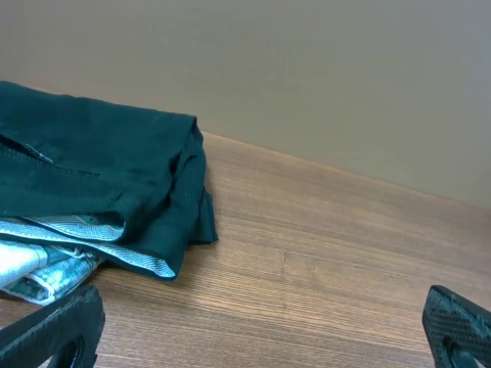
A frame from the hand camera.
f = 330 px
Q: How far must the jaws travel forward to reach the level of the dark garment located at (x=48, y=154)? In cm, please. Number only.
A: 21.6
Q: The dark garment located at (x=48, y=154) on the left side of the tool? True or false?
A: true
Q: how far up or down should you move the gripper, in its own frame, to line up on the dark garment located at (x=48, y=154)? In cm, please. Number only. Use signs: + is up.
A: -3.8
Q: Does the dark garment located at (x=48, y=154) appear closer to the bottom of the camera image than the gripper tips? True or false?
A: false
